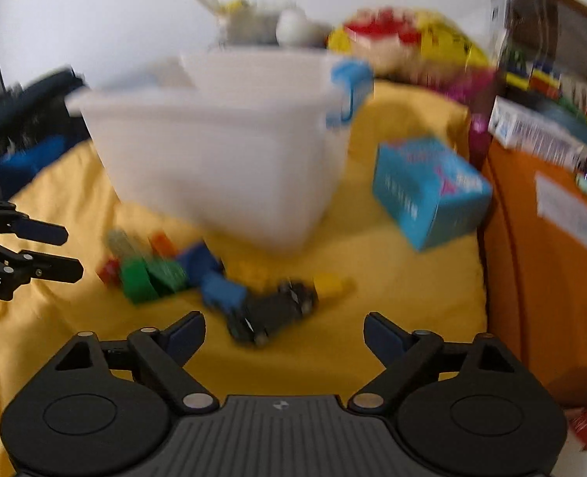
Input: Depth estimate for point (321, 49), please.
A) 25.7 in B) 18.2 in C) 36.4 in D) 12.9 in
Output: B) 18.2 in
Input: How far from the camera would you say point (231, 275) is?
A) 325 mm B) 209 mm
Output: B) 209 mm
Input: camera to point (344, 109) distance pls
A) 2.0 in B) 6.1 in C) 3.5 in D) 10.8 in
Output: B) 6.1 in
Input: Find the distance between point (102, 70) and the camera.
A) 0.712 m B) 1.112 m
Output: A) 0.712 m
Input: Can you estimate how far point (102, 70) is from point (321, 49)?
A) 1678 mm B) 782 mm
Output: B) 782 mm
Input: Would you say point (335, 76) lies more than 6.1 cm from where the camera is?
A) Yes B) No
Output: A) Yes
